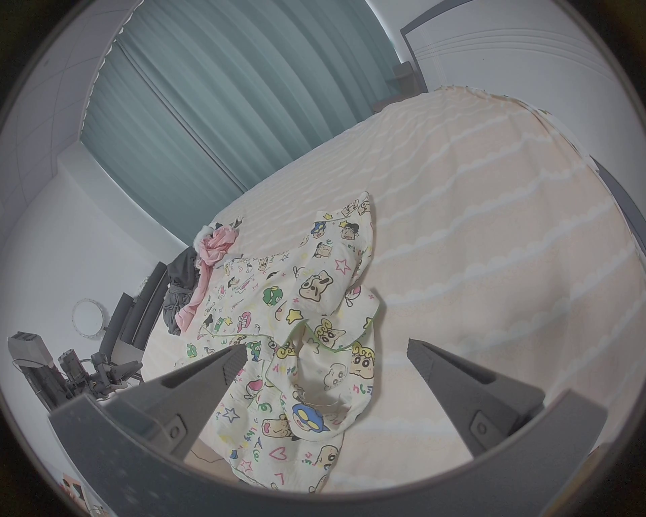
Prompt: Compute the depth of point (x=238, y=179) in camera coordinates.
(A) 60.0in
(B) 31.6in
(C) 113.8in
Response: (A) 60.0in

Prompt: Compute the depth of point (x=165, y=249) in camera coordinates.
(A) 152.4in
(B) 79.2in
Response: (B) 79.2in

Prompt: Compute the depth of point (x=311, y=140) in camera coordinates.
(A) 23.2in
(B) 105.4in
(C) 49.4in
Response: (C) 49.4in

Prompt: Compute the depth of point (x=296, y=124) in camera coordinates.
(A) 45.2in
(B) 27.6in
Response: (A) 45.2in

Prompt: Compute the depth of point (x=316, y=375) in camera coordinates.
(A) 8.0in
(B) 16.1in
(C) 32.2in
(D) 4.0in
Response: (A) 8.0in

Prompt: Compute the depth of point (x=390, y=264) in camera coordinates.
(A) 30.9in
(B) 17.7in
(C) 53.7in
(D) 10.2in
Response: (D) 10.2in

